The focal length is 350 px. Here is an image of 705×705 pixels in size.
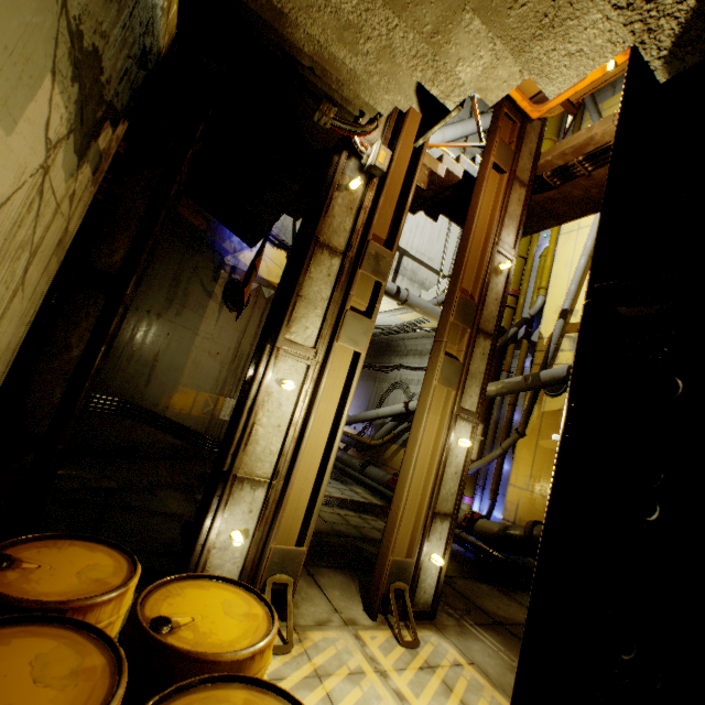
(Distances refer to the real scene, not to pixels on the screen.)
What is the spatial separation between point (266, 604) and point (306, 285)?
3.28m

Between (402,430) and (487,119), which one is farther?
(402,430)

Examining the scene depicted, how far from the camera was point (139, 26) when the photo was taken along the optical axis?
284 cm

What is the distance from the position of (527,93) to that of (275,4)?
5.48 m

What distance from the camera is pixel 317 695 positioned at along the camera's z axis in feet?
10.5

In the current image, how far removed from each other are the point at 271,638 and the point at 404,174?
18.3 feet

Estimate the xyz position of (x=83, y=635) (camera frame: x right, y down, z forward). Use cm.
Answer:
(-121, 127, 158)

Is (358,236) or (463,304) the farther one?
(463,304)

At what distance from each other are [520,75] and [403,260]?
11020 mm

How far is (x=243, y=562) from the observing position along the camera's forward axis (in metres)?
3.99

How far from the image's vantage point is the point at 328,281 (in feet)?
15.0

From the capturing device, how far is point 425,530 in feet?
17.0

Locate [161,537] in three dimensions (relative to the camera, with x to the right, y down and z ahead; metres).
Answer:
(-2.83, 2.74, 5.23)

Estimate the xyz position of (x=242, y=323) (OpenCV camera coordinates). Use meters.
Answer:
(-2.83, -0.76, 9.12)

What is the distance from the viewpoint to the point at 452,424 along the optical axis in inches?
216

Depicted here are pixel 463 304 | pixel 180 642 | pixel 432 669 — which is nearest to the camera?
pixel 180 642

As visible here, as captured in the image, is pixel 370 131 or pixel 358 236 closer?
pixel 370 131

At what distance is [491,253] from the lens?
19.8ft

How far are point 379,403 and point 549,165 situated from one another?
13.7m

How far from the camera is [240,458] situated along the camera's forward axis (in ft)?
12.9

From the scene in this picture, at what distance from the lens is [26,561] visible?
1960 millimetres

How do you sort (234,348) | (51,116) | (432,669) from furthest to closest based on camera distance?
(234,348) > (432,669) > (51,116)

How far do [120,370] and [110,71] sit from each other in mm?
5337
